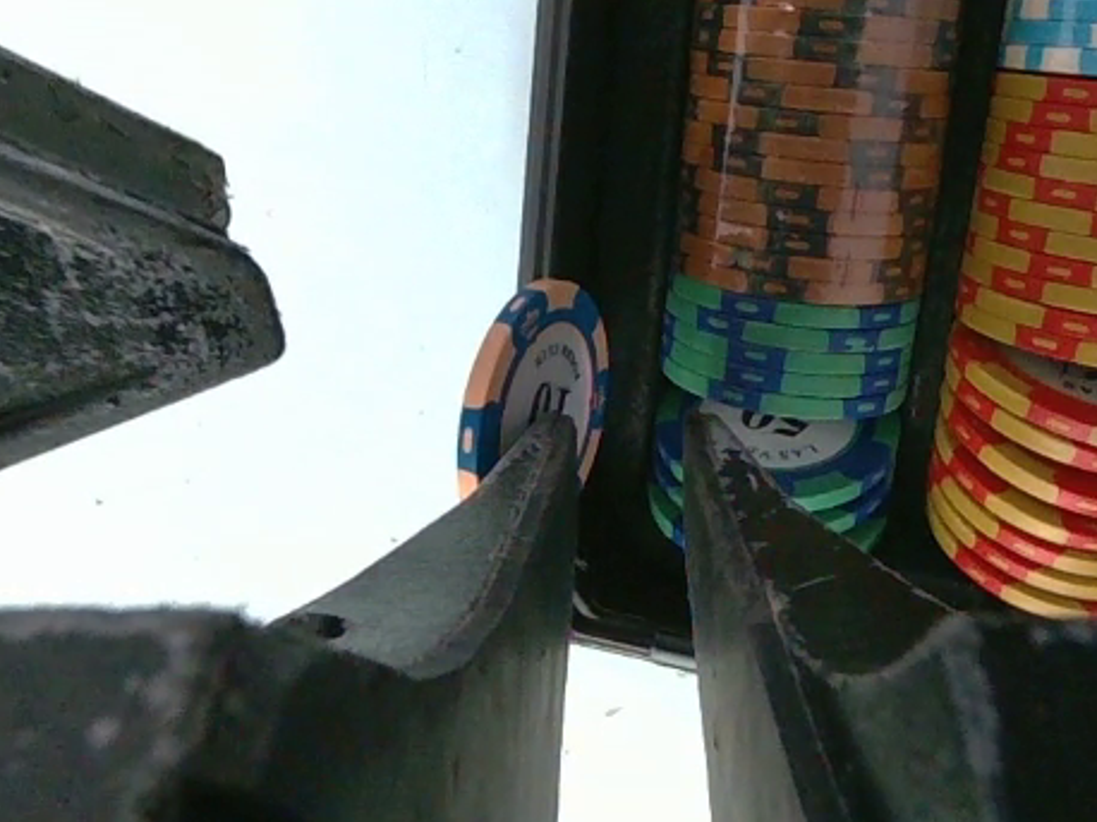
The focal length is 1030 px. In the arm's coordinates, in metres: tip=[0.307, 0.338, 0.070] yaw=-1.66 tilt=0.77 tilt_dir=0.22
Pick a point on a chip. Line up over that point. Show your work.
Chip: pixel (542, 360)
Going straight down, the gripper lands at: (658, 408)
Error right in the image ≈ -0.010 m
Error up in the image ≈ 0.012 m
Image right, in the arm's axes = (cos(yaw), sin(yaw)) = (cos(-1.66), sin(-1.66)) = (-0.089, -0.996)
Image up, in the arm's axes = (-sin(yaw), cos(yaw)) = (0.996, -0.089)
Move = error right * image right + error up * image up = -0.010 * (-0.089, -0.996) + 0.012 * (0.996, -0.089) = (0.013, 0.009) m
Goal = tip + move = (0.307, 0.338) + (0.013, 0.009) = (0.320, 0.347) m
Length of the move = sqrt(0.013^2 + 0.009^2) = 0.016 m
Lined up before the move (within 0.02 m)? 0.016 < 0.02, so yes
